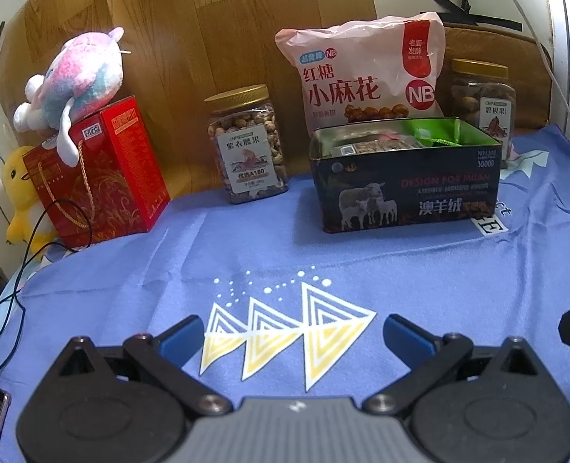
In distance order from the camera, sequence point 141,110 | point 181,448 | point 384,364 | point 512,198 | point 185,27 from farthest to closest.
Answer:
point 141,110, point 185,27, point 512,198, point 384,364, point 181,448

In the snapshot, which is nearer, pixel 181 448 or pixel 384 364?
pixel 181 448

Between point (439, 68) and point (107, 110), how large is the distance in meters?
0.444

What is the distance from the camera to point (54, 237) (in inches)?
15.65

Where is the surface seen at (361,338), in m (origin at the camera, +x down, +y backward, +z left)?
(0.074, -0.183, -0.053)

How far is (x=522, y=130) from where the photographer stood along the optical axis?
1.259ft

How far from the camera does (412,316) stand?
0.611 ft

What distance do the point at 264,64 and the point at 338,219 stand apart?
26.7cm

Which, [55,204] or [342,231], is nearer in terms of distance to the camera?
[342,231]

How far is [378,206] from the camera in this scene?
26.7 cm

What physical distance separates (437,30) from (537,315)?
0.367 m

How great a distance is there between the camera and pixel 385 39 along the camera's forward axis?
0.291 m

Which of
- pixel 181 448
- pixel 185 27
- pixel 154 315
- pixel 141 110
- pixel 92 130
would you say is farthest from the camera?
pixel 141 110

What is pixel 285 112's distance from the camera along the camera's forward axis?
413mm

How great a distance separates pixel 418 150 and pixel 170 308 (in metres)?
0.265

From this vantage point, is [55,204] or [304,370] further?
[55,204]

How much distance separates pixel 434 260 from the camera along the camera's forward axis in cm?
22.2

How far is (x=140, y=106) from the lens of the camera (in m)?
0.401

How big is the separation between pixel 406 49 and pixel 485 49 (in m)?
0.173

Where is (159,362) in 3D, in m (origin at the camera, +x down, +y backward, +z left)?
(0.038, -0.072, 0.038)

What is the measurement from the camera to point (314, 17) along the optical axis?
32.5cm

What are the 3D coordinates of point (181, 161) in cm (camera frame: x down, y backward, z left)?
(-12.2, -46.2, 17.8)

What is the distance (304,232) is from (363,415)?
25.7 centimetres
